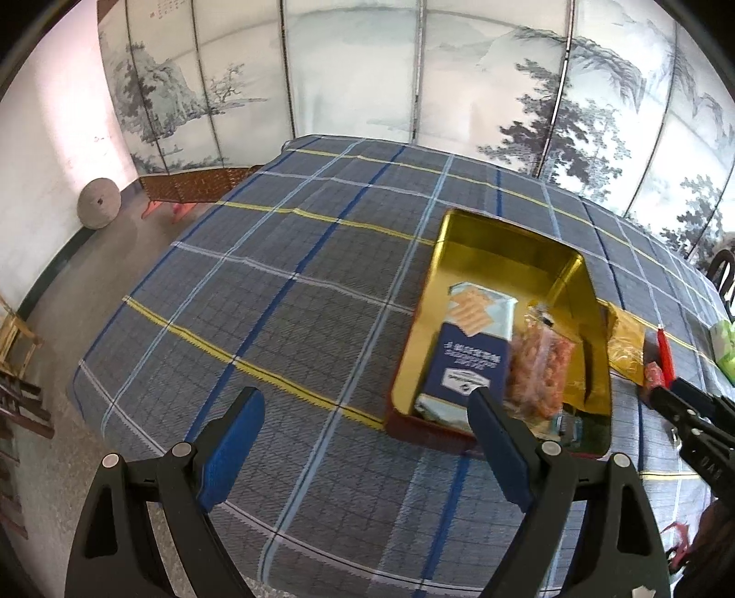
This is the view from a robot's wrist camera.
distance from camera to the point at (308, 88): 82 centimeters
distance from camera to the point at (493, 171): 48 centimeters
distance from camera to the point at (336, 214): 36 centimeters
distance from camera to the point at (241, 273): 29 centimeters
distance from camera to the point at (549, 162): 76 centimeters
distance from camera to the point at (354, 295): 27 centimeters
